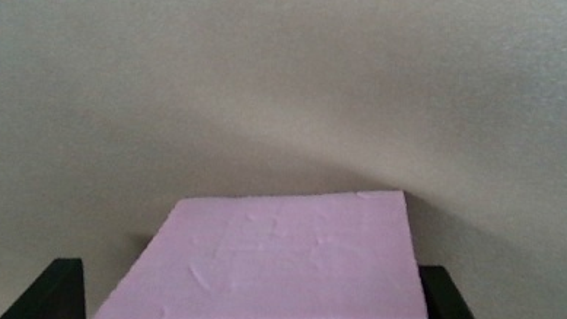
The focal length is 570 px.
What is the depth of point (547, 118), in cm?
14.8
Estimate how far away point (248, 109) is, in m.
0.157
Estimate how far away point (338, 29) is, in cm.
15.0
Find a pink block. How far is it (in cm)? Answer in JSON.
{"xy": [267, 309], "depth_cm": 10.8}
